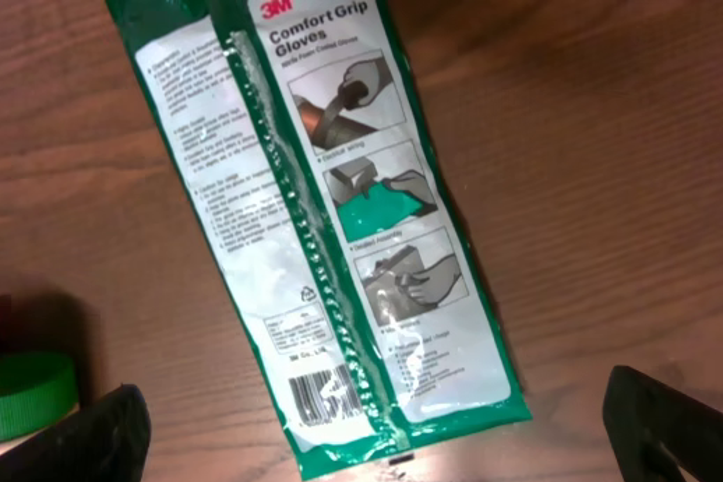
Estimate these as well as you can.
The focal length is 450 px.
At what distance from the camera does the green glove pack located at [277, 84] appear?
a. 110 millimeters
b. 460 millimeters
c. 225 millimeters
c
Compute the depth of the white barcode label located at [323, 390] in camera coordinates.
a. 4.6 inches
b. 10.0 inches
b
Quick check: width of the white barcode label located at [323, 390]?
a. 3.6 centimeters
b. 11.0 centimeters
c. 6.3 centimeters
a
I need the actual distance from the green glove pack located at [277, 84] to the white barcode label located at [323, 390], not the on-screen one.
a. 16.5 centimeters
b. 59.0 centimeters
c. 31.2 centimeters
a
